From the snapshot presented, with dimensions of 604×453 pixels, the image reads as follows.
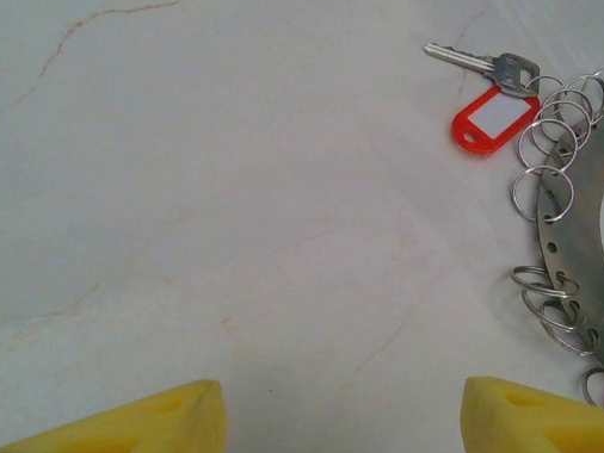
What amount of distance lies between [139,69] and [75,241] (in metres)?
0.070

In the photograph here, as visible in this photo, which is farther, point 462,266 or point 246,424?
point 462,266

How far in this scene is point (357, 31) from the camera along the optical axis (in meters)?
0.202

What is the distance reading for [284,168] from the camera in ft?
0.575

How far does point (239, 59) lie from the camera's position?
0.622ft

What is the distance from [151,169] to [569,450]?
148 mm

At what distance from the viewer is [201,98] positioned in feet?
0.595

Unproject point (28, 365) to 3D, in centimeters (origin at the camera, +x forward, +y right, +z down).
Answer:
(14.4, -8.1, 4.1)

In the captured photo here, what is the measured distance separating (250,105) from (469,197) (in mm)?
93

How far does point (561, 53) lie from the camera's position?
21.2cm

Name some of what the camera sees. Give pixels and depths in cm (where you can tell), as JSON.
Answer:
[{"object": "red tag", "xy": [490, 118], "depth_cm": 19.3}, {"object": "keyring", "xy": [579, 228]}]

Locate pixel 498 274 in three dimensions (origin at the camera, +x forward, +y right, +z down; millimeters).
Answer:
(170, 73, 18)

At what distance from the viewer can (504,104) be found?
197 mm

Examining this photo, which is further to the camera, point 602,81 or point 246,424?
point 602,81

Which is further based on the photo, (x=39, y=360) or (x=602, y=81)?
(x=602, y=81)

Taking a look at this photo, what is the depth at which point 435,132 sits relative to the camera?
188 mm

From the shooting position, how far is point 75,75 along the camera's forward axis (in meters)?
0.179

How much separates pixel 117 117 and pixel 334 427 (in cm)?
13.2
